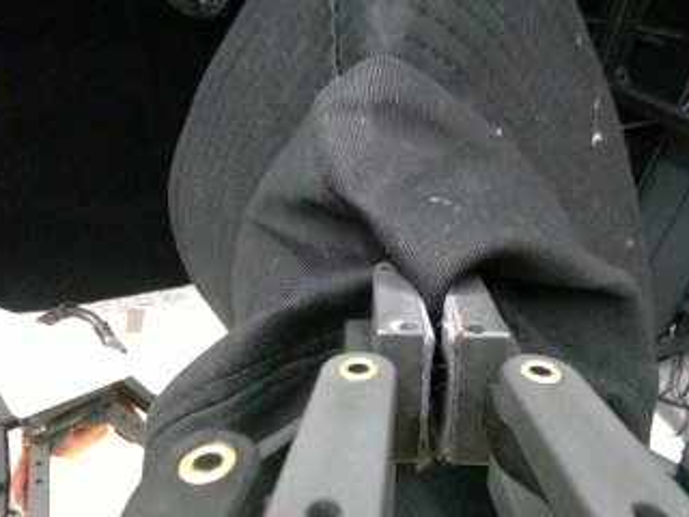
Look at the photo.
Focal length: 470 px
The camera sees the spot at [151, 354] at a depth of 54.9 centimeters.
The real-world distance between the spot at [82, 231] and the spot at [685, 296] is approximately 161.1 centimeters.
Between the spot at [160, 100] and the spot at [685, 296], the nearer to the camera turns out to be the spot at [160, 100].
The spot at [82, 231] lies at roughly 116.7 centimeters from the camera.
The camera sees the spot at [115, 289] at a depth of 129.5 centimeters.
Along the camera's viewing axis, the spot at [681, 91] is 112.8 centimeters out.
The straight-line distance between the spot at [115, 289] and the spot at [151, 354] is 84.4 centimeters.
